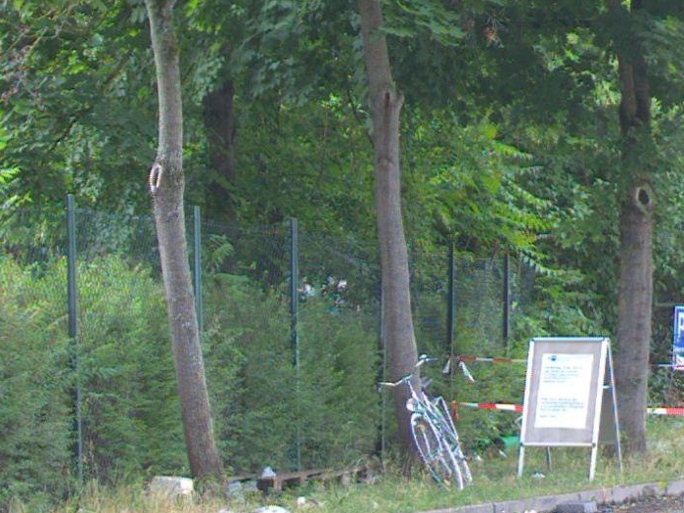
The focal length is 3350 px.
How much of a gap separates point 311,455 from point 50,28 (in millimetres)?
3721

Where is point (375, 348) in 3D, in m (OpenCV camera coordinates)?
(0.27, 0.75, 27.55)

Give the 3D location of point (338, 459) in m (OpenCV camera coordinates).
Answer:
(-0.03, 1.59, 26.40)

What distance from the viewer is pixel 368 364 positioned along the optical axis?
27.5 meters

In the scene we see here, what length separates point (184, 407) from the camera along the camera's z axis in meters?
22.3

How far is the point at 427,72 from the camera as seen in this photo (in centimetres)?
2656

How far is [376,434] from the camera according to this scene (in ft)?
88.1

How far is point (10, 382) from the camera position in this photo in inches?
737

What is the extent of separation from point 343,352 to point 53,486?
7526 mm

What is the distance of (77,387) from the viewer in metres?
20.1

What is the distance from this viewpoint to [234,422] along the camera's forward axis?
68.5 feet

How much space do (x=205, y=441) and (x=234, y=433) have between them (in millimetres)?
1668

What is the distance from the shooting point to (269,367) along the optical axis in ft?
80.6

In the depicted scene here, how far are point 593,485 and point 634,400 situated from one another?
188cm

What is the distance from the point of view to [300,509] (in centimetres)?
2129

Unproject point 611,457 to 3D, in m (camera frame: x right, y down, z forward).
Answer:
(2.24, 1.66, 27.86)
